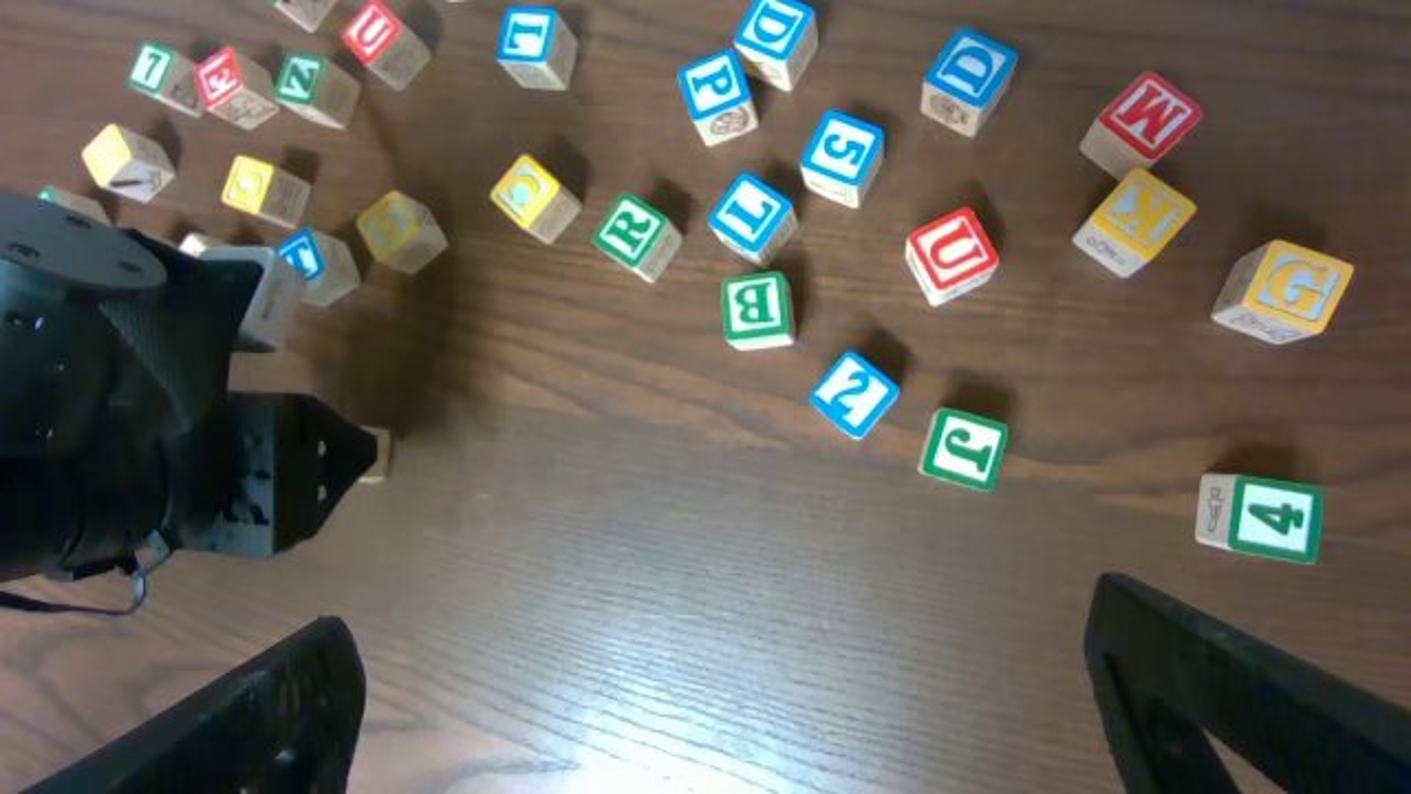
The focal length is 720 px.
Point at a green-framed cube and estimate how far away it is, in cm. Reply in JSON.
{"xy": [962, 459], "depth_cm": 30.5}
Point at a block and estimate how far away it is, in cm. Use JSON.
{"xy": [1286, 285], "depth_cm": 28.2}
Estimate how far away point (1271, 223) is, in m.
0.312
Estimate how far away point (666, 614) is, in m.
0.361
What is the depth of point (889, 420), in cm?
34.4
